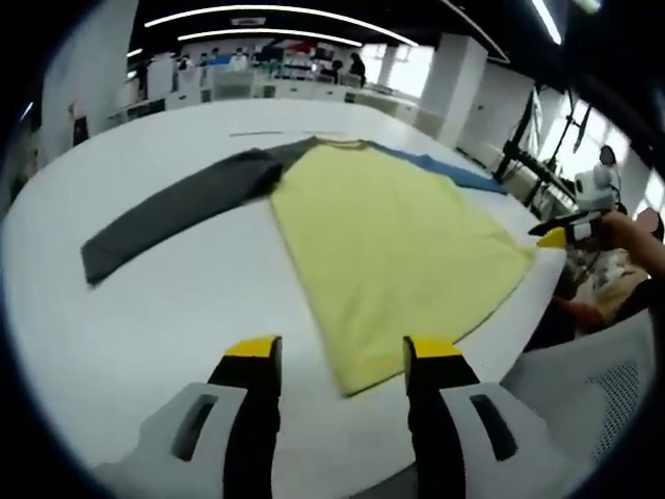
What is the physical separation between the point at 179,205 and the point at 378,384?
0.930 feet

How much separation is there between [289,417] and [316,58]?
5.657 m

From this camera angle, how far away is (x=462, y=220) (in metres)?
0.312

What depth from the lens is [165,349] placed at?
0.351ft

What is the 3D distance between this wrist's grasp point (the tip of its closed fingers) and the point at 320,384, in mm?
39

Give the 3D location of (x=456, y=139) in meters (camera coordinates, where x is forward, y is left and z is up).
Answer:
(3.620, -2.306, 2.131)

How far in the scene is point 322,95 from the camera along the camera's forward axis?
6.739 ft

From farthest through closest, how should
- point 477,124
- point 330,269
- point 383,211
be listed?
point 477,124 > point 383,211 > point 330,269

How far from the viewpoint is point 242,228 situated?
8.41 inches

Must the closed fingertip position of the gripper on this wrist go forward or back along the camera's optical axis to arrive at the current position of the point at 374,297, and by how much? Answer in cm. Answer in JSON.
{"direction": "forward", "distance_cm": 5.5}

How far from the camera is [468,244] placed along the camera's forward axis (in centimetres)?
26.7

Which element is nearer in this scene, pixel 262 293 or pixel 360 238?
pixel 262 293

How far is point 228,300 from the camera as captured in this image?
152 mm

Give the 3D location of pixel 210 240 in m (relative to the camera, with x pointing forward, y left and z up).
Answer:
(0.192, 0.131, 0.006)

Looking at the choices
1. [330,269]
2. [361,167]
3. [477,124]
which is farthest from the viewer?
[477,124]

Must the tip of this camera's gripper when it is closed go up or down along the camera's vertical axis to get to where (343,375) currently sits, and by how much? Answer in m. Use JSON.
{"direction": "down", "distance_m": 0.034}

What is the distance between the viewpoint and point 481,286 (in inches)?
8.39

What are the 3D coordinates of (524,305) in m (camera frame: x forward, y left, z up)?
(0.201, -0.231, -0.075)

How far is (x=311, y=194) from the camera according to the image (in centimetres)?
27.5

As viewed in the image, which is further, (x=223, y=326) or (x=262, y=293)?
(x=262, y=293)

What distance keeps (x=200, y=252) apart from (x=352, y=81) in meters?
3.746

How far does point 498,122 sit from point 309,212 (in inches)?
188.67

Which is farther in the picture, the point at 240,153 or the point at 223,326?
the point at 240,153

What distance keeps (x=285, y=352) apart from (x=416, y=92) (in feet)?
17.615

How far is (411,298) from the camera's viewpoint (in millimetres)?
185

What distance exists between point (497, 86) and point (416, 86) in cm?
185.7

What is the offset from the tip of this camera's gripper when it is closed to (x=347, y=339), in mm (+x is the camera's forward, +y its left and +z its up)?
(23, -7, -16)
